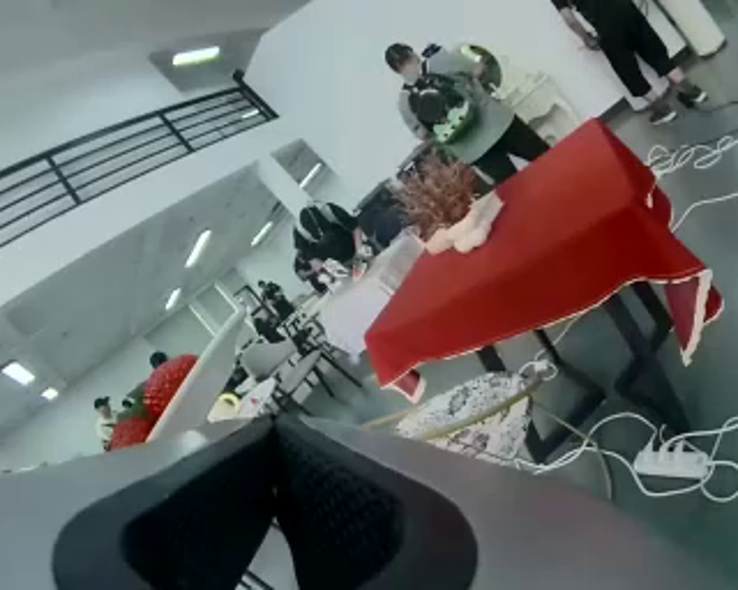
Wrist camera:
Tell me the distance from the viewpoint to the spot at pixel (72, 19). Report lengths in m. 2.63 meters
please estimate depth for the spot at pixel (141, 335)
Report lengths in m. 4.91 meters
camera to the table at pixel (531, 254) distance pls
Report lengths in m. 0.62 meters
Is the spot at pixel (130, 132) at a shallower depth than the spot at pixel (181, 229)? Yes
What's the camera's distance to the spot at pixel (490, 33), in m? 2.77 meters
